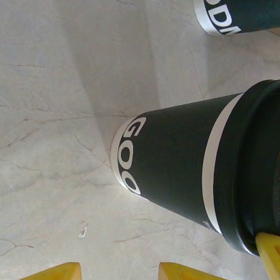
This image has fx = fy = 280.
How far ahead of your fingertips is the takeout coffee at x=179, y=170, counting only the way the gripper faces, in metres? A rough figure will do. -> Counting only the direction the gripper points, the takeout coffee at x=179, y=170 is ahead of the jaw tips by 0.06 metres.
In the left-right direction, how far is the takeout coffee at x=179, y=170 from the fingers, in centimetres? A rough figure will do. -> Seen from the wrist camera, the takeout coffee at x=179, y=170 is offset from the fingertips by 3 centimetres to the right.
